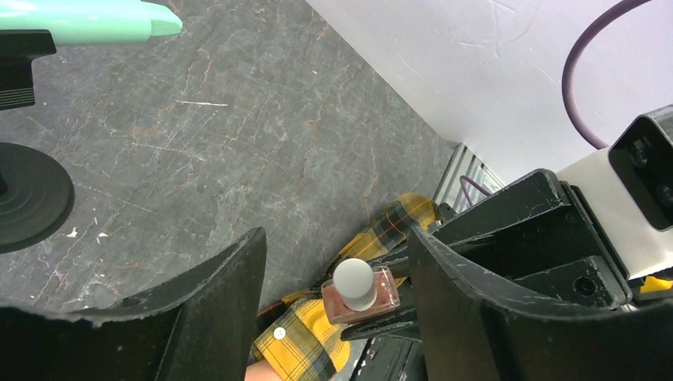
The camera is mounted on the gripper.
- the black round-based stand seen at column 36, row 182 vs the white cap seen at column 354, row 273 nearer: white cap
